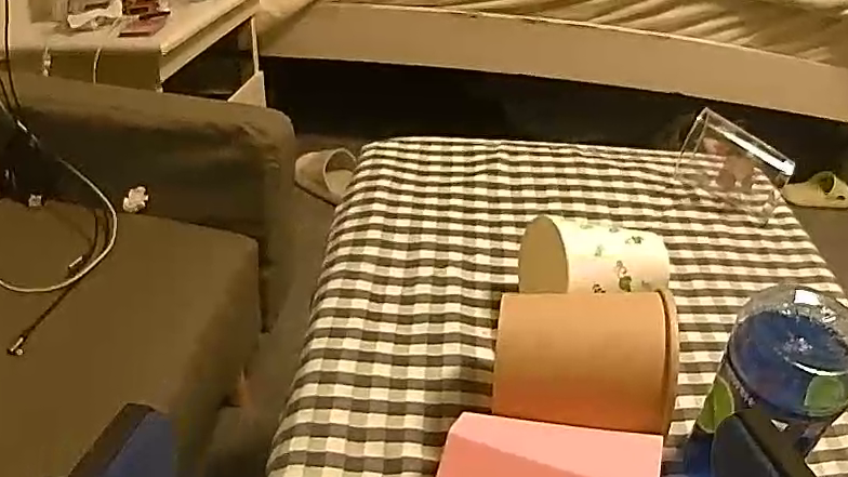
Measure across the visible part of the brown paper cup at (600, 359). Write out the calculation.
Actual size: about 8.8 cm
Edges: (494, 350), (676, 366)
Size in pixels = sqrt((676 - 494)^2 + (366 - 350)^2) = 183 px
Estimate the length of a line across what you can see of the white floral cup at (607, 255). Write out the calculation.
Actual size: about 9.7 cm
Edges: (521, 253), (670, 257)
Size in pixels = sqrt((670 - 521)^2 + (257 - 253)^2) = 149 px
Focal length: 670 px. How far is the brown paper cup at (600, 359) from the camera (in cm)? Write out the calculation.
Distance from the camera = focal length * actual size / size in pixels = 670 * 8.8 / 183 = 32.2 cm
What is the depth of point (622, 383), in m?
0.300
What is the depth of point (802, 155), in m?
1.670
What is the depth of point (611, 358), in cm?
30.4
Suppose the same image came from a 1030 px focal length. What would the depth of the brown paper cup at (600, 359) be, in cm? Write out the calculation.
Distance from the camera = focal length * actual size / size in pixels = 1030 * 8.8 / 183 = 49.5 cm
